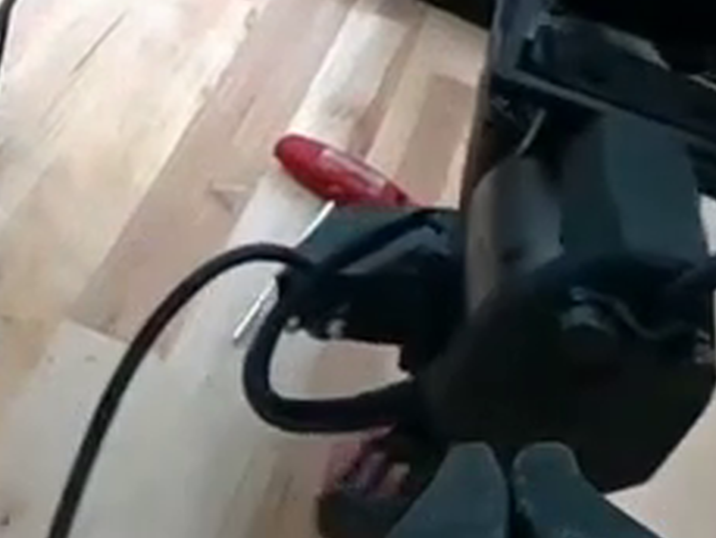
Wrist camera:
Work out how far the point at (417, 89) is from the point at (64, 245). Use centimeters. Roughly 23.5 centimeters.
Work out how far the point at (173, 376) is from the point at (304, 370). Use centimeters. Roughly 5.6 centimeters.
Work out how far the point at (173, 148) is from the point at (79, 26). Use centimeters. Roughly 9.3 centimeters.
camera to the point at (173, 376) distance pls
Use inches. Roughly 16.4 inches.
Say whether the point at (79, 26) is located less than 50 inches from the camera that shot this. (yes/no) Yes.
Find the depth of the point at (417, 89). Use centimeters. Roughly 58.8 centimeters.
